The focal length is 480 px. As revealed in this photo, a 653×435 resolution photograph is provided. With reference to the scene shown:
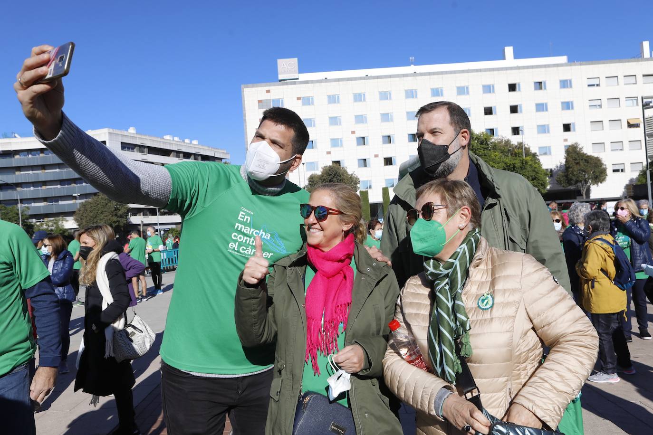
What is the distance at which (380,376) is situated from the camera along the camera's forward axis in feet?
8.41

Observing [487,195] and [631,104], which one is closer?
[487,195]

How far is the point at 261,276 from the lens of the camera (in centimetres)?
237

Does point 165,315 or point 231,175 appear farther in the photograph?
point 165,315

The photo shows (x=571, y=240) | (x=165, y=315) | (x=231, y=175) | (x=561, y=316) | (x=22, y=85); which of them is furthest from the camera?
(x=165, y=315)

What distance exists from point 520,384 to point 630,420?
360 centimetres

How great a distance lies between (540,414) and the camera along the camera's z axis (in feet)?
6.64

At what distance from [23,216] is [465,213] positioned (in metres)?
84.3

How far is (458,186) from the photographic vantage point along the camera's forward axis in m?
2.58

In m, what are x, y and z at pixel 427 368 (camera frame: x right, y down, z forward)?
(0.52, 0.78, 2.47)

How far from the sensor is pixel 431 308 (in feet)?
7.98

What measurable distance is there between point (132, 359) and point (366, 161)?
52.8m

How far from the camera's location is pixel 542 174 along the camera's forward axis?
49062mm

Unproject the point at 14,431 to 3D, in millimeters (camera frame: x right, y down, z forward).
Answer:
(-1856, 1276, 2854)

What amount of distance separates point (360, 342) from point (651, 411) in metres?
4.30

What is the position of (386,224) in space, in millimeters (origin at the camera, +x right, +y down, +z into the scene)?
(440, 54, 3514)

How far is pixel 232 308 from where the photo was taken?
2.76 metres

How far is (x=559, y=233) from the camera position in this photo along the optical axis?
11.3 meters

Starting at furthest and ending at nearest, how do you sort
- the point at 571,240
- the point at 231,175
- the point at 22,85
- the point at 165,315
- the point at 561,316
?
1. the point at 165,315
2. the point at 571,240
3. the point at 231,175
4. the point at 561,316
5. the point at 22,85

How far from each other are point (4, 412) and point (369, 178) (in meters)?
54.6

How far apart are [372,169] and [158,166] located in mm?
55007

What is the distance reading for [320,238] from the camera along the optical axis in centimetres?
281

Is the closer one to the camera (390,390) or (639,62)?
(390,390)
